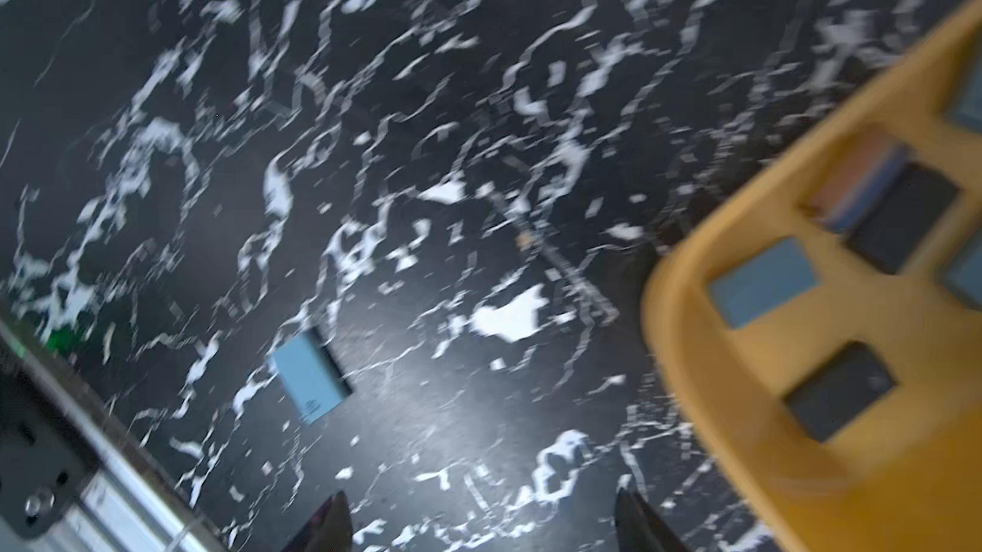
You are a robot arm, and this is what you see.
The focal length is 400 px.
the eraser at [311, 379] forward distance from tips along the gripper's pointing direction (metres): 0.117
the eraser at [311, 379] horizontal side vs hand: left
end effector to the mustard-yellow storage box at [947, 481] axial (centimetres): 6.1
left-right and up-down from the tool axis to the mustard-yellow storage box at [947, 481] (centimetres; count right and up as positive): (+20.2, -6.4)
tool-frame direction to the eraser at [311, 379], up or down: down
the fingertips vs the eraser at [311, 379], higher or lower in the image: lower
